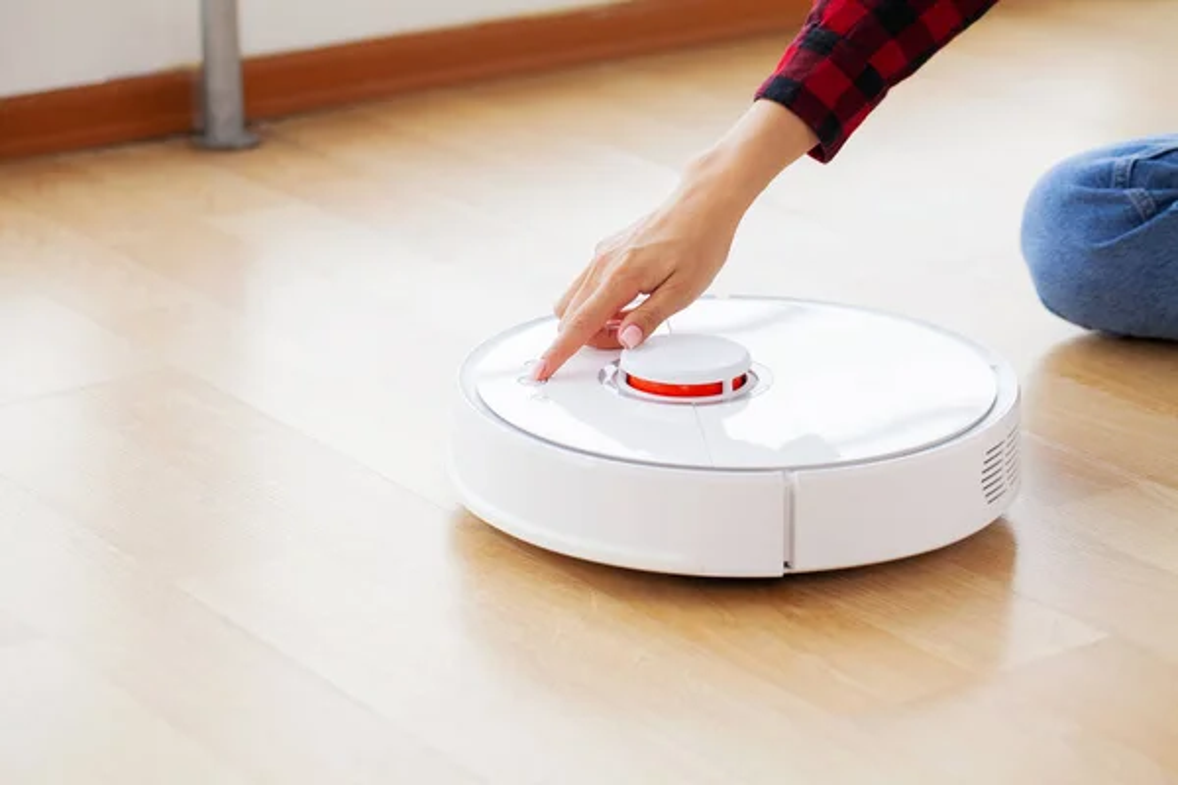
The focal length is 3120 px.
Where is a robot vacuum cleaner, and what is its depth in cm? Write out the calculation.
Pixel: (743, 442)
Edges: (452, 446), (1017, 434)
Size in pixels = sqrt((1017 - 452)^2 + (446 - 434)^2) = 565 px
True size ≈ 35.0 cm
Distance = focal length * true size / size in pixels = 3120 * 35.0 / 565 = 193.3 cm
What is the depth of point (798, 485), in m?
1.874
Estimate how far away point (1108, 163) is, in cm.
232.9
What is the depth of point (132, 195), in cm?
271.0
